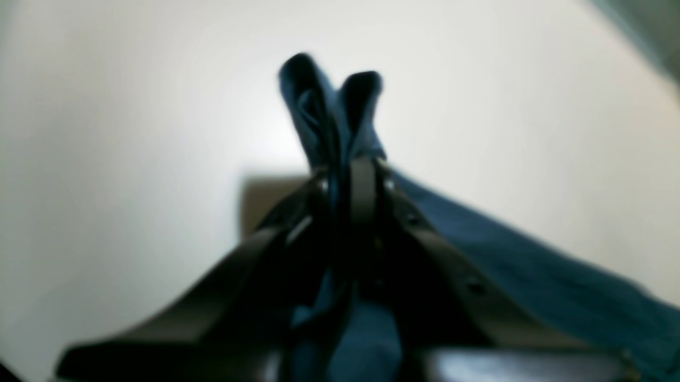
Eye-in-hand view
The scene depth at the surface at [69, 236] is 144 millimeters.
Going straight from the surface at [146, 205] to the surface at [375, 188] covers 135 millimeters.
Of the two, the surface at [348, 18] and the surface at [176, 26], the farther is the surface at [348, 18].
From the surface at [176, 26] to the surface at [36, 261] it is 178 millimeters.
